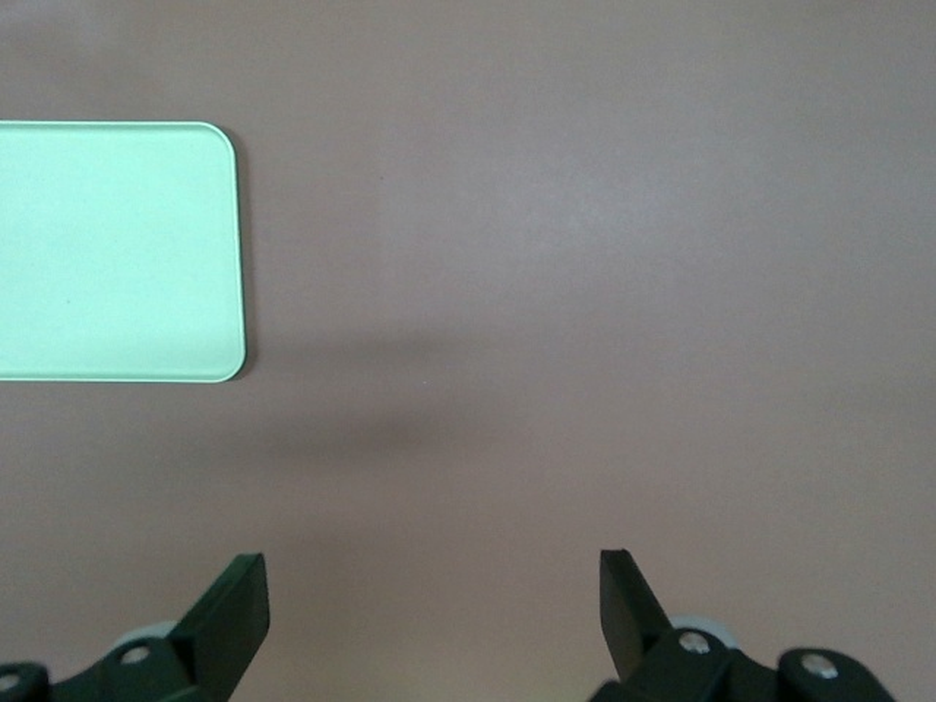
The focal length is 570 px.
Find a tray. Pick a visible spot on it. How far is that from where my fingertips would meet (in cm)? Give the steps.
Where the fingertips would meet: pixel (434, 559), depth: about 16.4 cm
Tray: pixel (122, 242), depth: about 58.8 cm
Ahead = object depth - fingertip depth = 58.8 - 16.4 = 42.4 cm
Right of the fingertips: about -35.6 cm
Down from the fingertips: about -17.6 cm
Distance = sqrt(ahead^2 + right^2 + down^2) = sqrt(42.4^2 + (-35.6)^2 + (-17.6)^2) = 58.1 cm
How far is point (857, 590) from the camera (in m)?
0.633
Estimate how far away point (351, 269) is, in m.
0.591
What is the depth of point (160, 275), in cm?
59.3
